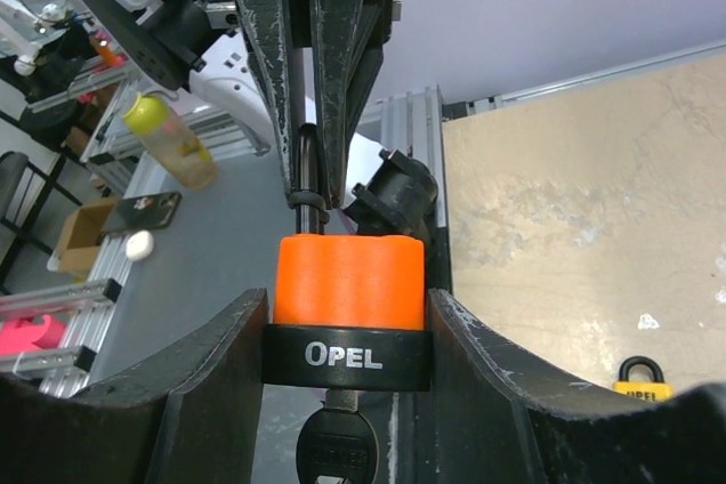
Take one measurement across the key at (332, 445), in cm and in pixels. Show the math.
Real size ≈ 2.1 cm
Endpoints: (297, 445), (377, 445)
Size in pixels = 377 - 297 = 80 px
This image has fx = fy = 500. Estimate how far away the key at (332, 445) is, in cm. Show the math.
Distance = focal length × real size / size in pixels = 500 × 2.1 / 80 = 13.1 cm
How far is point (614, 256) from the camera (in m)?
0.504
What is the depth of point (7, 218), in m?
2.185
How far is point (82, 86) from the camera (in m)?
1.388
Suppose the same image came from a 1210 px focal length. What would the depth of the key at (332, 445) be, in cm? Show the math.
Distance = focal length × real size / size in pixels = 1210 × 2.1 / 80 = 31.8 cm
